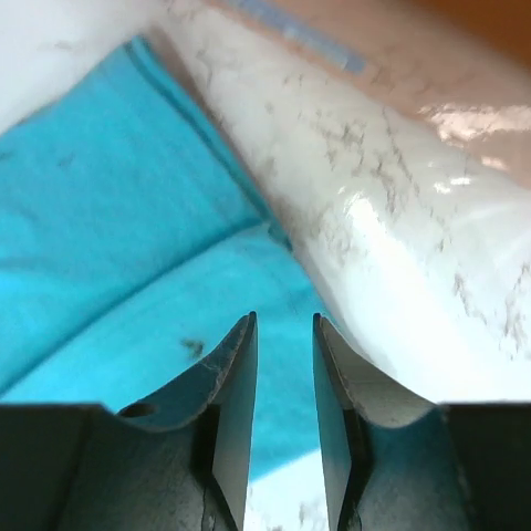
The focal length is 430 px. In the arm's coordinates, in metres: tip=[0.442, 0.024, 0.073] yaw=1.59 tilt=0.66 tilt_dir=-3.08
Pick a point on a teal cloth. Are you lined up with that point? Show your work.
Teal cloth: pixel (105, 240)
Going straight down, the gripper lands at: (288, 286)
Error right in the image ≈ -0.083 m
Error up in the image ≈ 0.023 m
Image right, in the arm's axes = (cos(yaw), sin(yaw)) = (cos(1.59), sin(1.59)) = (-0.019, 1.000)
Image up, in the arm's axes = (-sin(yaw), cos(yaw)) = (-1.000, -0.019)
Move = error right * image right + error up * image up = -0.083 * (-0.019, 1.000) + 0.023 * (-1.000, -0.019) = (-0.021, -0.083) m
Target = tip + move = (0.442, 0.024) + (-0.021, -0.083) = (0.421, -0.059) m
Distance to move = sqrt((-0.021)^2 + (-0.083)^2) = 0.086 m
Lined up (within 0.02 m)? 0.086 >= 0.02, so no
